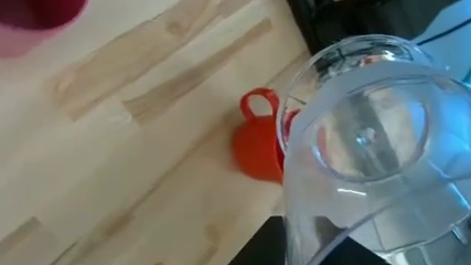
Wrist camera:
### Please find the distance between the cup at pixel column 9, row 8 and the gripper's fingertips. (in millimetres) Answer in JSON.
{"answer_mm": 331}

